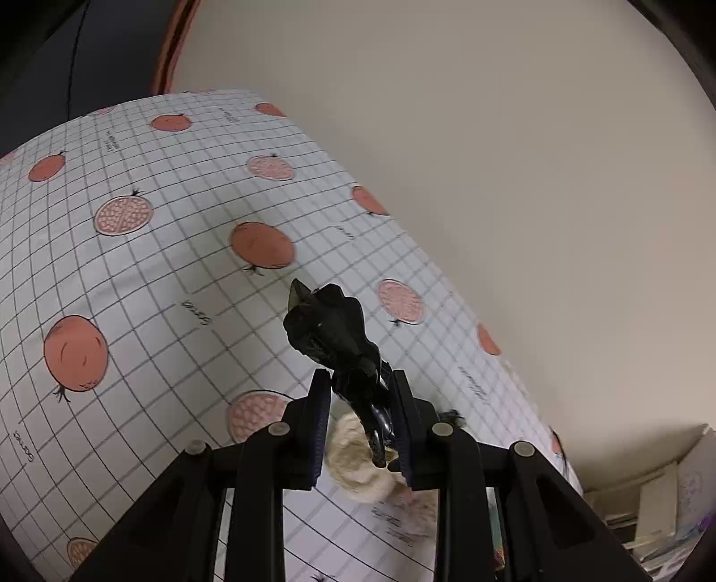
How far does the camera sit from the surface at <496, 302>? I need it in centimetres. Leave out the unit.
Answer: 40.7
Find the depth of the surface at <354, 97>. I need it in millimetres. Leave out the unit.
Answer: 383
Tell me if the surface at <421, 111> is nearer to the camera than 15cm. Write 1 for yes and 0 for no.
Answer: 0
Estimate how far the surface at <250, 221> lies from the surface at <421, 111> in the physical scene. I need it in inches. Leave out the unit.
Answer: 12.4
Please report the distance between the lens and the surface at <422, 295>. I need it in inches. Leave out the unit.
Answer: 14.3
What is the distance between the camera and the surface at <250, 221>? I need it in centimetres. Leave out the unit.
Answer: 27.4
